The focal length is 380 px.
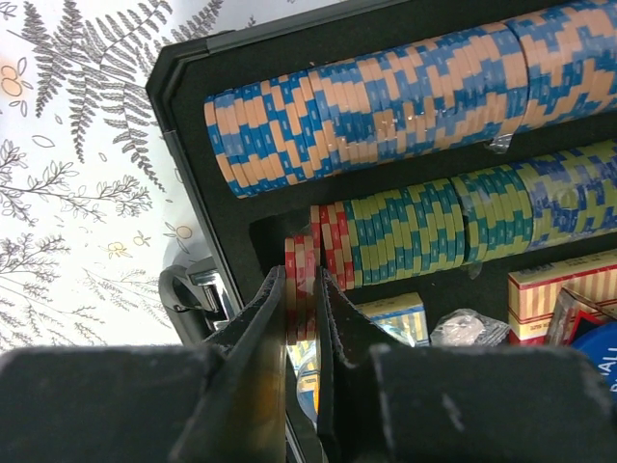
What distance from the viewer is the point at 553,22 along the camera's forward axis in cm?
11.8

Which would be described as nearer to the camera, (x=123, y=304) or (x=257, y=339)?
(x=257, y=339)

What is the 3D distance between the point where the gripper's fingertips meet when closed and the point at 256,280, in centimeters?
2.7

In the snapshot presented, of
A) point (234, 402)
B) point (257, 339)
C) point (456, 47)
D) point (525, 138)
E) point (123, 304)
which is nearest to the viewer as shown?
point (234, 402)

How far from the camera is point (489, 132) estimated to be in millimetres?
131

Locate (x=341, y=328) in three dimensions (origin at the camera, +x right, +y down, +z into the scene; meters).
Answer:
(0.008, 0.022, 0.086)

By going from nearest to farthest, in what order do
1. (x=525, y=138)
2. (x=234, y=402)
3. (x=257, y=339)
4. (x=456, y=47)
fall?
(x=234, y=402) → (x=257, y=339) → (x=456, y=47) → (x=525, y=138)

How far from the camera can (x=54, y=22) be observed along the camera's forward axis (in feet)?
0.55

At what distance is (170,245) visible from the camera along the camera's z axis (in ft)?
0.72

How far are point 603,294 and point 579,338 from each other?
0.02m

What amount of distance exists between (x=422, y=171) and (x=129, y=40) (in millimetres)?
144

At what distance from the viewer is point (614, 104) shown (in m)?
0.13

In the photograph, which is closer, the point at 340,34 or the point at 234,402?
the point at 234,402

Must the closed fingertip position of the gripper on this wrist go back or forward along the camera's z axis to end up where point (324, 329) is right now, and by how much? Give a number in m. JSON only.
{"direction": "back", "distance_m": 0.063}

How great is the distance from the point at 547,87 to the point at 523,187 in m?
0.04

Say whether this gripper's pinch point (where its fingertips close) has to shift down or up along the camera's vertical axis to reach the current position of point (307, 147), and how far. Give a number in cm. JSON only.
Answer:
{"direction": "up", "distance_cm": 4.6}

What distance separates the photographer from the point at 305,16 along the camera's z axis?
124 mm

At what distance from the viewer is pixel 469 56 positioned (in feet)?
0.39

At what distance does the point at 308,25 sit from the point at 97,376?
0.12 meters

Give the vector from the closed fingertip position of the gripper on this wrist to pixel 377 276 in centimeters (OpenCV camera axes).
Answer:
(3.0, 0.0, 0.1)

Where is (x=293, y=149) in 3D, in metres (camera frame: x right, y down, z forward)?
(-0.004, -0.028, 0.127)

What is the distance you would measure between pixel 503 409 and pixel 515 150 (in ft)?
0.46

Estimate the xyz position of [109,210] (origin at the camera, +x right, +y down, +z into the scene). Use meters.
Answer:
(-0.110, -0.012, 0.209)

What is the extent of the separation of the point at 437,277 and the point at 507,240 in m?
0.04

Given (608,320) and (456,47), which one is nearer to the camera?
(456,47)

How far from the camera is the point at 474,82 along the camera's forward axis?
0.12 m

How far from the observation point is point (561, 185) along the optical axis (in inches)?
5.43
